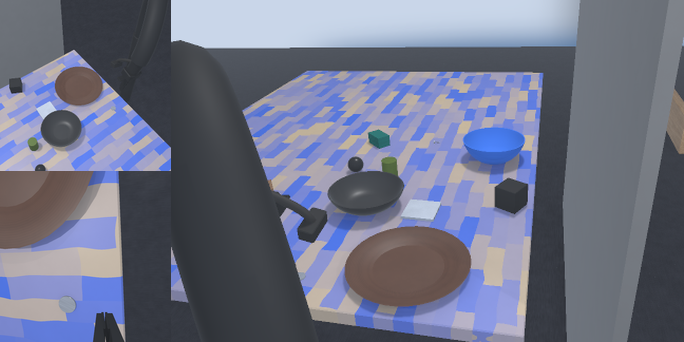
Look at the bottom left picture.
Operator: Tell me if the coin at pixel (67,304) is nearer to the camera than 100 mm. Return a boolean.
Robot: false
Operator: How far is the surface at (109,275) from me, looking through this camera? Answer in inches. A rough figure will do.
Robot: 7 in
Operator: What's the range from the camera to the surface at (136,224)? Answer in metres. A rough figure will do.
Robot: 0.76 m
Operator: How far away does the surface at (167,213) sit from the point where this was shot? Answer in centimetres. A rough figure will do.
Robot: 71 cm
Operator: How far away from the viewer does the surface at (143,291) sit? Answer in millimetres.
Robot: 820 mm
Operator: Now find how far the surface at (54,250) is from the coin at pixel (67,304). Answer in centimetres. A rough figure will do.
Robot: 7 cm
